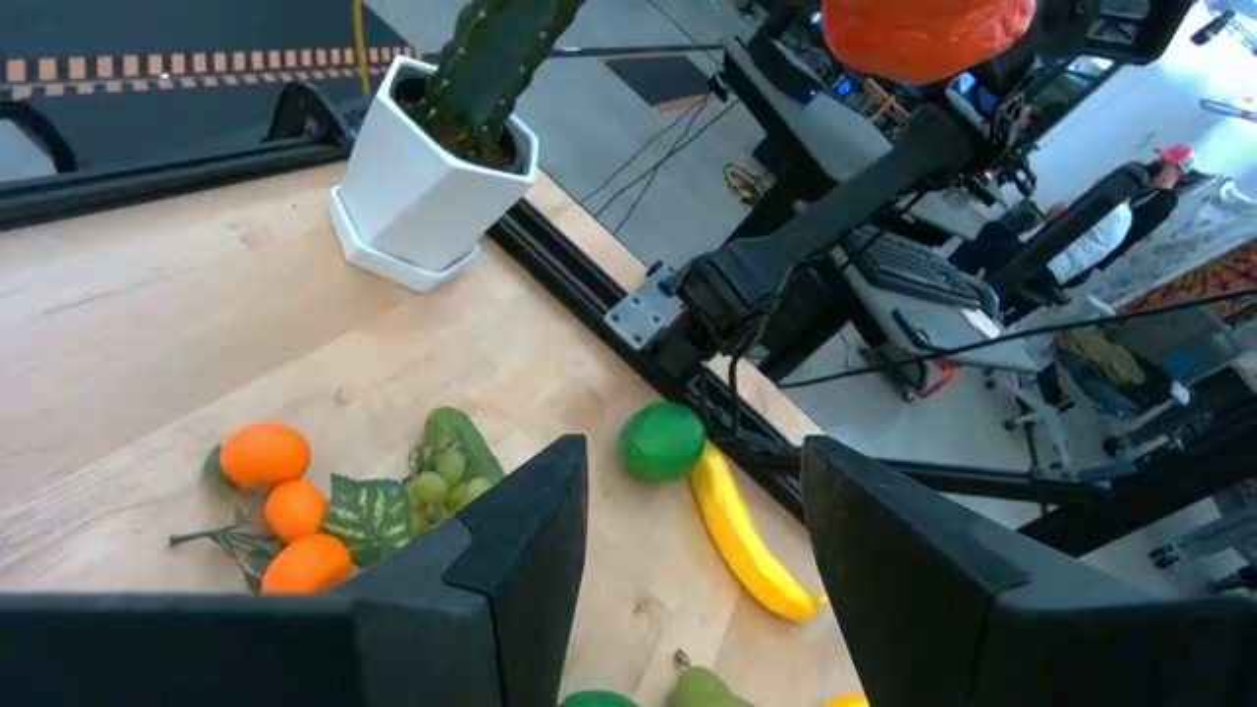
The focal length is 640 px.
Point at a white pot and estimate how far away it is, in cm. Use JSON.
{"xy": [421, 203], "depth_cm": 47.8}
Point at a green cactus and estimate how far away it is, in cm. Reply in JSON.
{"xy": [491, 69], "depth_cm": 44.7}
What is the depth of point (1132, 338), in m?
3.664
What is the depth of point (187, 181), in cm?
46.6
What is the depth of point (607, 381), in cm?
62.1
